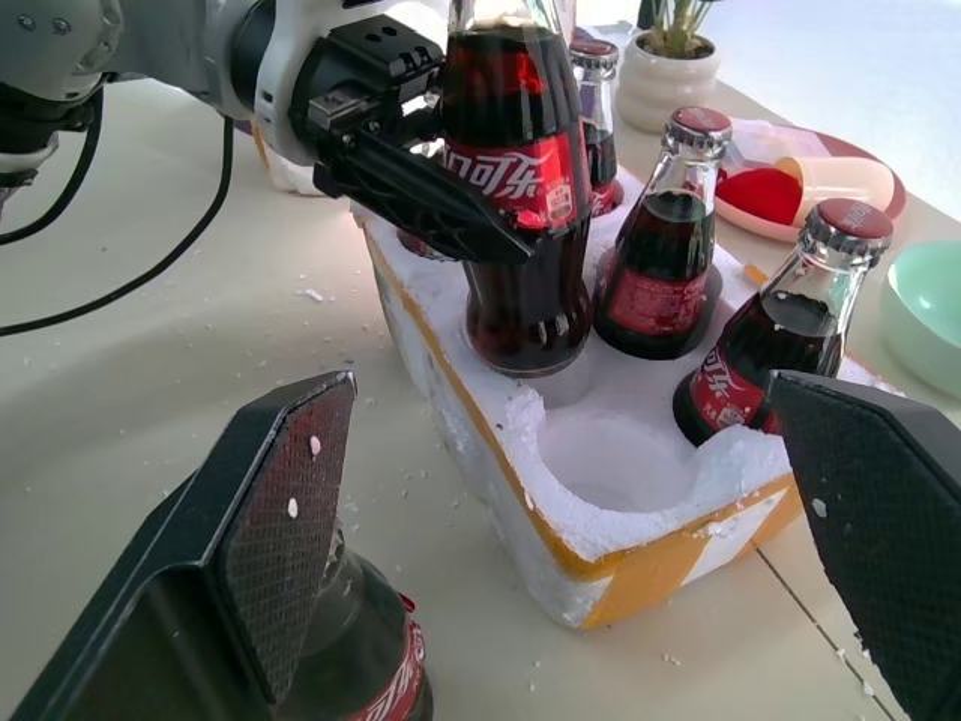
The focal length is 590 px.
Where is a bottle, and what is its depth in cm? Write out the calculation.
Pixel: (792, 326)
Edge pixels: (720, 429), (883, 213)
Size in pixels = sqrt((883 - 720)^2 + (429 - 213)^2) = 271 px
Physical size: about 10.5 cm
Depth = focal length * physical size / size in pixels = 590 * 10.5 / 271 = 22.9 cm
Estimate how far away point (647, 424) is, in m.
0.29
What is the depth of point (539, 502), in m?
0.22
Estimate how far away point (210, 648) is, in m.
0.06
